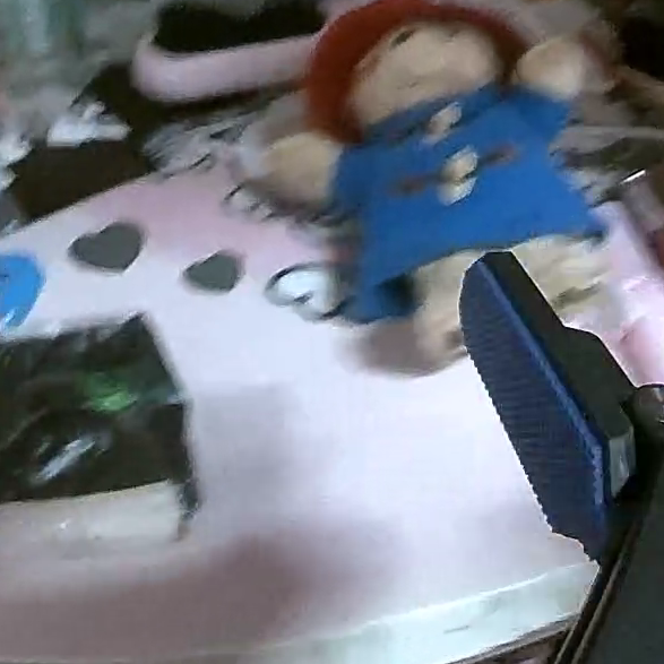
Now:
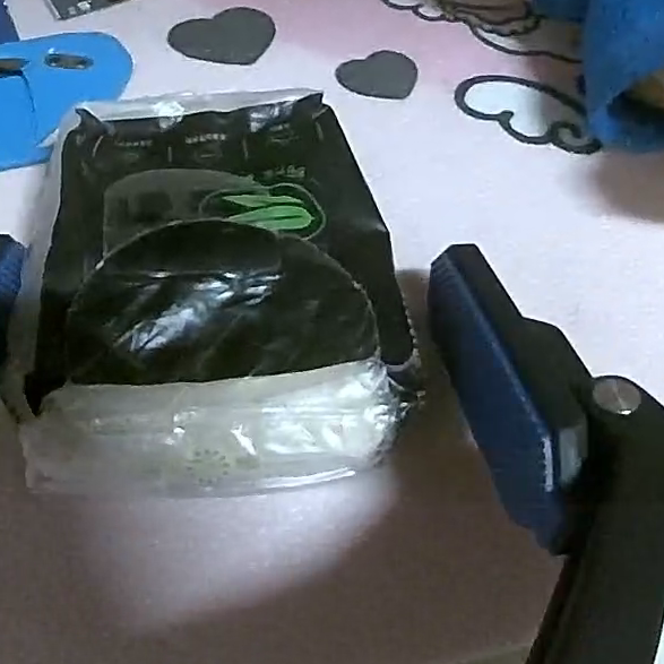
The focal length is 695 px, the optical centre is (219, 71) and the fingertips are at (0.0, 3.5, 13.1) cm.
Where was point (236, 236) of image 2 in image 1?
[86, 416]
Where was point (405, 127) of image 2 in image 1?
[225, 315]
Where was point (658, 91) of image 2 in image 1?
[410, 281]
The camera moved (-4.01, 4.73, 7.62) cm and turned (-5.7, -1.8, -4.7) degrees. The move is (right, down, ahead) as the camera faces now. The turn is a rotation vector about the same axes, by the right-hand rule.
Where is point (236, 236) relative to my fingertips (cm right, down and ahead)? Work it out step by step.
Same point in image 1: (86, 416)
Lens distortion: too large to triangulate
Depth by eye ~ 10.9 cm
Right of the camera = (x - centre x) * depth / focal length = (236 - 219) * 10.9 / 695 = 0.3 cm
Down from the camera = (y - centre y) * depth / focal length = (236 - 71) * 10.9 / 695 = 2.6 cm
From the fingertips = (right, down, depth) - fingertips = (0.3, 2.6, 10.9) - (0.0, 3.5, 13.1) = (0.3, -0.9, -2.2) cm
Between the fingers? maybe
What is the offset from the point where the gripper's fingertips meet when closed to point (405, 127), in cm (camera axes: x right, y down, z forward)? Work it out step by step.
Same point in image 1: (225, 315)
Lens distortion: small
Corrected for the turn = (225, 315) rotated by (5.7, 1.8, 4.7) degrees = (230, 240)
Shift in x = 230 - 405 = -175 px
Pixels from centre = 230 - 219 = 11 px
Depth = (focal length * move right - pixels from centre * move ahead) / shift = (695 * (-4.01) - 11 * 7.62) / (-175) = (-2786.95 - 83.82) / (-175) = -2870.77 / (-175) = 16.4 cm
Right of the camera = (x - centre x) * depth / focal length = (405 - 219) * 16.4 / 695 = 4.4 cm
Down from the camera = (y - centre y) * depth / focal length = (127 - 71) * 16.4 / 695 = 1.3 cm
From the fingertips = (right, down, depth) - fingertips = (4.4, 1.3, 16.4) - (0.0, 3.5, 13.1) = (4.4, -2.2, 3.3) cm
Between the fingers? no
